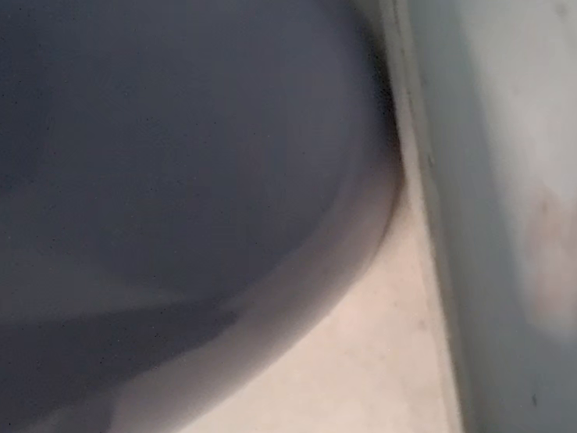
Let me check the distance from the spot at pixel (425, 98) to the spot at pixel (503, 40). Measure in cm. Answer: Approx. 1.7 cm
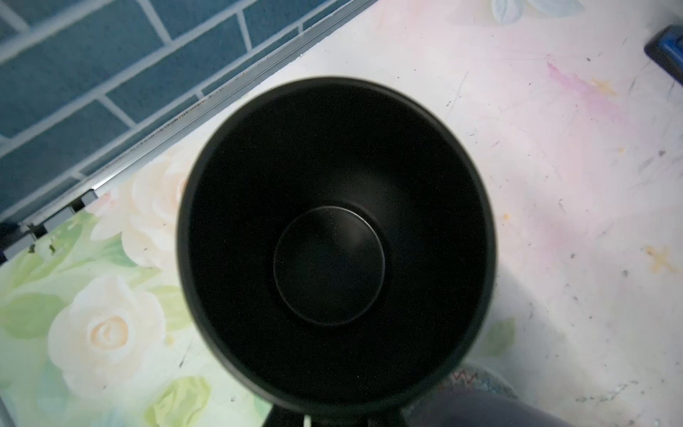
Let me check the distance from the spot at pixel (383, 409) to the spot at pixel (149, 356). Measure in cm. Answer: Approx. 14.4 cm
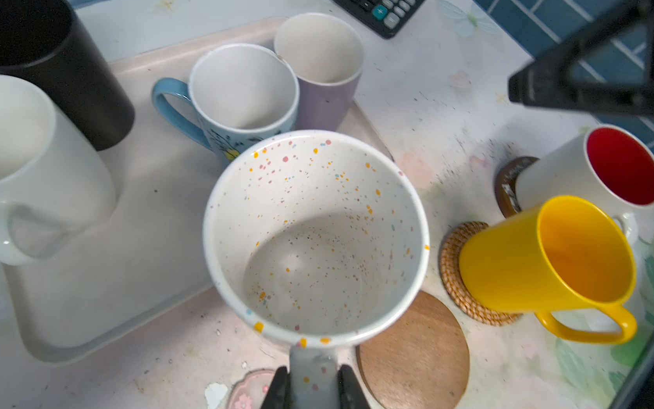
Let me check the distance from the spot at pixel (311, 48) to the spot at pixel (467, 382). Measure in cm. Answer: Approx. 34.5 cm
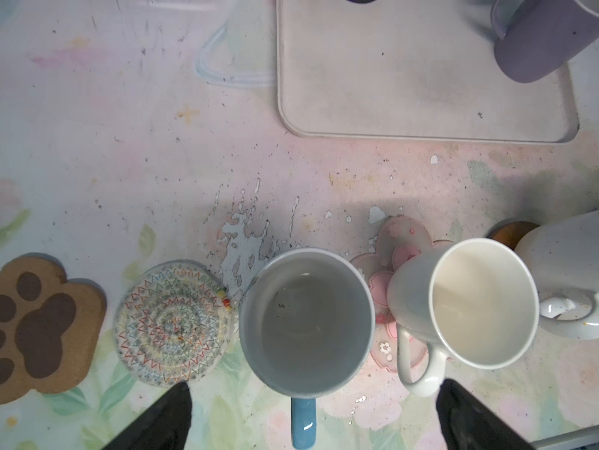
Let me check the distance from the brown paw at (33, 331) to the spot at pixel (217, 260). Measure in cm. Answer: Approx. 16.1 cm
